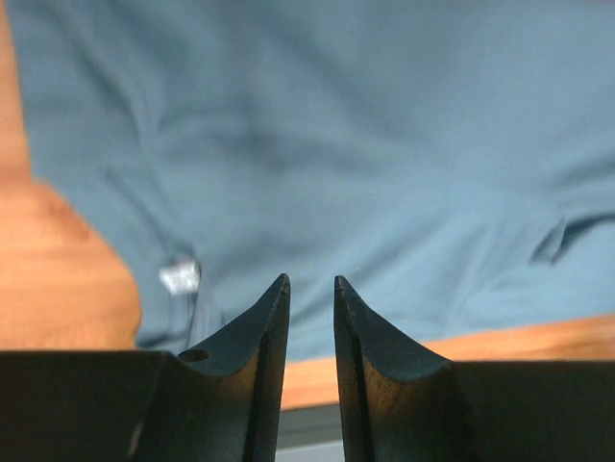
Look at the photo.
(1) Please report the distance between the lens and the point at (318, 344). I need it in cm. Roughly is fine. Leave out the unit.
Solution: 30
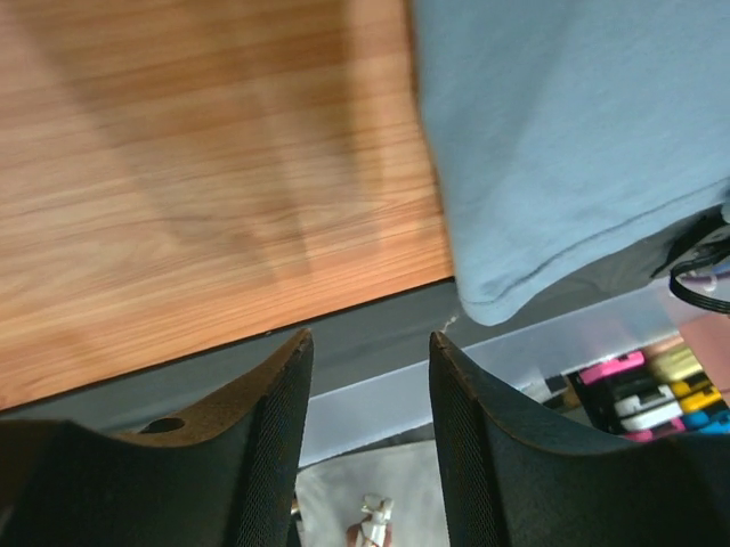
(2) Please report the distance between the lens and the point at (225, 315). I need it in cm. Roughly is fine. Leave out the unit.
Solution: 17
